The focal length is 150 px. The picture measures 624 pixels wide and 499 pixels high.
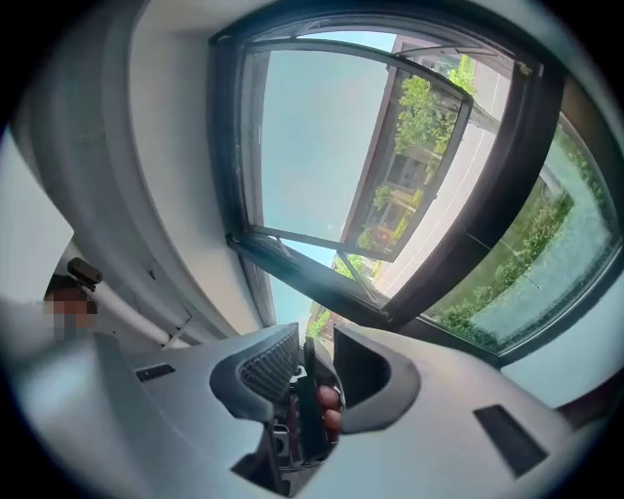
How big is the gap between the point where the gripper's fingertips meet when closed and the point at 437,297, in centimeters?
40.8

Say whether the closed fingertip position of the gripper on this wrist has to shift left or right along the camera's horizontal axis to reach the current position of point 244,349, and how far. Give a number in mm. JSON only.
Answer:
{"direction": "left", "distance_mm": 30}

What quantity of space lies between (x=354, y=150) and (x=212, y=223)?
0.670m

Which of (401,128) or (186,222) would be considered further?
(186,222)

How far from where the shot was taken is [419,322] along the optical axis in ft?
1.603

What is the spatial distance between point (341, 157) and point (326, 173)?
3.22 inches

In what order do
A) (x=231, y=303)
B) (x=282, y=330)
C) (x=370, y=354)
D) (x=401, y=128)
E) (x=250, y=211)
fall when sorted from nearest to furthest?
(x=370, y=354)
(x=282, y=330)
(x=401, y=128)
(x=250, y=211)
(x=231, y=303)

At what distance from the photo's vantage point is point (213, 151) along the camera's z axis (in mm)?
431

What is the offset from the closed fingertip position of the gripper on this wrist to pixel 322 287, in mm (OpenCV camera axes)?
(35, 84, 465)

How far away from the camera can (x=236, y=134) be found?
0.372m

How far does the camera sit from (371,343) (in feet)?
0.224

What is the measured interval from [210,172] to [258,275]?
2.510ft

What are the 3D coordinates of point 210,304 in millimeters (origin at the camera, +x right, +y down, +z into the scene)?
(-703, 342, 835)

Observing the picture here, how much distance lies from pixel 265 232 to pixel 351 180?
458mm

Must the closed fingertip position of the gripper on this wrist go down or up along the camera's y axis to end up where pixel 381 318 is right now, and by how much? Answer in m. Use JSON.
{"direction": "down", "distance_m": 0.190}

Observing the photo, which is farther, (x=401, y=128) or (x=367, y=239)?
(x=367, y=239)

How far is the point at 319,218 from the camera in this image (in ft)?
2.074

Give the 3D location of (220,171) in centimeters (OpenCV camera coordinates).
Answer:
(-36.7, -32.1, 47.1)

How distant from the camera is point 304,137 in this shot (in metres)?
0.423

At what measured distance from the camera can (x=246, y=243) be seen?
660mm

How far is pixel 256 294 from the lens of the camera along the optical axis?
48.08 inches

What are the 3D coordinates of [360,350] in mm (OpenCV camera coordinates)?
(24, 52, 69)

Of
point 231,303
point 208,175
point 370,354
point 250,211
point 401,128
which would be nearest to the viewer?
point 370,354

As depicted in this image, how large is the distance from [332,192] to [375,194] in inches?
6.80

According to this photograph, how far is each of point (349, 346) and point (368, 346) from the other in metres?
0.018

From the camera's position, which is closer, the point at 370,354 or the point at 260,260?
the point at 370,354

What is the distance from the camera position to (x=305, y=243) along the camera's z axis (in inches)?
27.74
